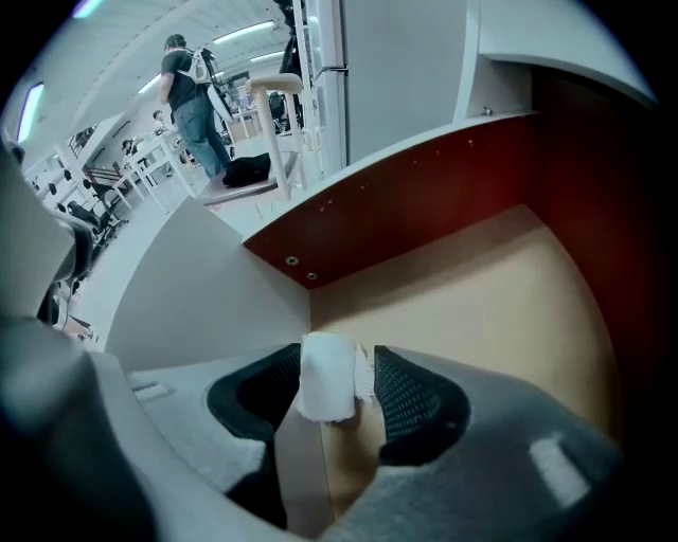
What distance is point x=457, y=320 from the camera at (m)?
About 0.109 m from the camera.
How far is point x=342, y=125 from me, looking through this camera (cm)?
About 34.4 cm.
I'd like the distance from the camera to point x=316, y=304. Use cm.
The depth is 18.0 cm.
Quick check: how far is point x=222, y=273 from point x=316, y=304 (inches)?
Just about 4.1 in.
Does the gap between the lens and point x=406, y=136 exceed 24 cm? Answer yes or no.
yes
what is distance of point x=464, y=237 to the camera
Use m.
0.131 m, roughly.
